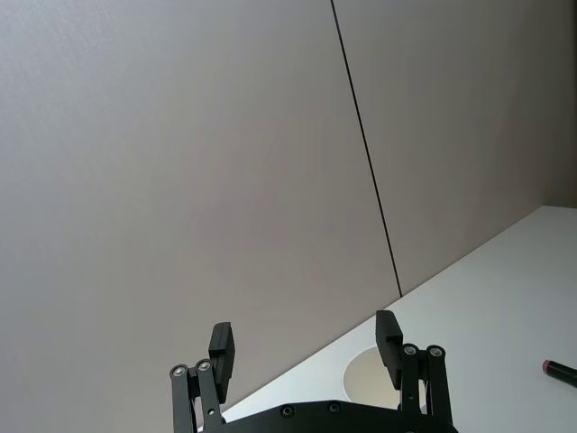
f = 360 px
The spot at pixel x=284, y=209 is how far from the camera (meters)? ~0.543 m
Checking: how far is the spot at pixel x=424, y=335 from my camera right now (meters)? ~0.539 m
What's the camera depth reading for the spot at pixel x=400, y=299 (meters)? ~0.653 m
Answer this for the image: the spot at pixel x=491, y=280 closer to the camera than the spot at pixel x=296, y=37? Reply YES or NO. NO
